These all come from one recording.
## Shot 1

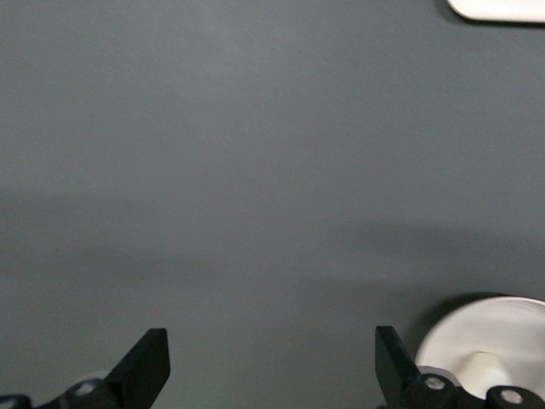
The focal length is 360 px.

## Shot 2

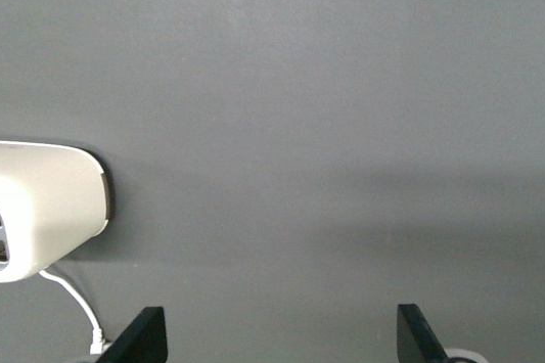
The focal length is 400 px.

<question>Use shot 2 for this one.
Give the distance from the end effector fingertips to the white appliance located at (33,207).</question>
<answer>15.4 inches.</answer>
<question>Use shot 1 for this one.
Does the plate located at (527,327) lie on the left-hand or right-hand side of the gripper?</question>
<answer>Right.</answer>
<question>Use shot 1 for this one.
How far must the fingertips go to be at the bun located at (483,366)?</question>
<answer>14.4 inches.</answer>
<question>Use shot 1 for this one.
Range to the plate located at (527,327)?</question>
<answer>16.3 inches.</answer>
